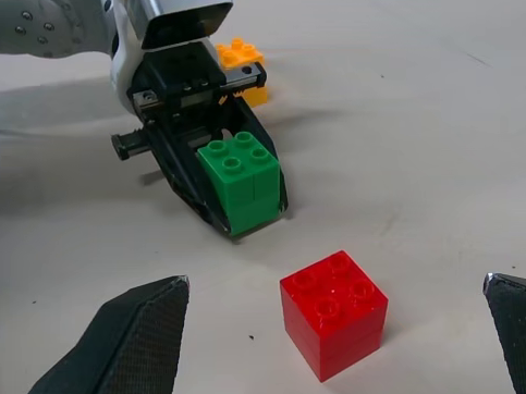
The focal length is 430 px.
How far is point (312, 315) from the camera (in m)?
0.154
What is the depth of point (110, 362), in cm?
6.2
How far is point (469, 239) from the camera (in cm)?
21.9
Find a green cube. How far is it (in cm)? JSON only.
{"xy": [242, 169], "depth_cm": 20.7}
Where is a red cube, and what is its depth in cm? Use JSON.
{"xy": [334, 307], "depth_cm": 15.3}
